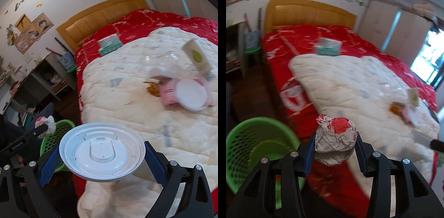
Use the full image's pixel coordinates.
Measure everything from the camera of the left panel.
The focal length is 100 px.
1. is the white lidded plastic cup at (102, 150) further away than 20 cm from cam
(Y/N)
N.
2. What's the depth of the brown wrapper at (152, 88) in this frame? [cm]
Approximately 22.1 cm.
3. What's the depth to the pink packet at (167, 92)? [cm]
Approximately 18.6 cm.
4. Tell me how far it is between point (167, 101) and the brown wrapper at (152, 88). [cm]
Approximately 5.4 cm.
